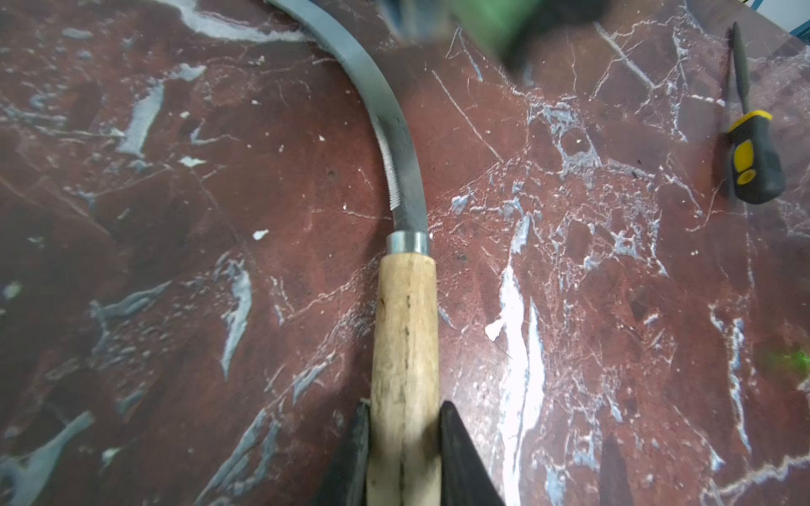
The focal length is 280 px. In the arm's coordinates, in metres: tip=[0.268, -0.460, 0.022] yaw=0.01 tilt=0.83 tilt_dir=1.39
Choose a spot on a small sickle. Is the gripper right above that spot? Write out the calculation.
Small sickle: pixel (406, 315)
Spot straight below the gripper: (404, 412)
Offset right in the picture ≈ -0.002 m
Offset up in the picture ≈ 0.028 m
Picture right, in the arm's axes = (cos(yaw), sin(yaw)) = (cos(0.01), sin(0.01)) = (1.000, 0.010)
Picture up, in the arm's axes = (-sin(yaw), cos(yaw)) = (-0.010, 1.000)
Move = offset right × picture right + offset up × picture up = -0.002 × (1.000, 0.010) + 0.028 × (-0.010, 1.000) = (-0.002, 0.028) m
Target = tip + move = (0.268, -0.460) + (-0.002, 0.028) = (0.266, -0.432) m
Distance to move = √((-0.002)² + 0.028²) = 0.028 m
Lined up (within 0.02 m)? 0.028 ≥ 0.02, so no
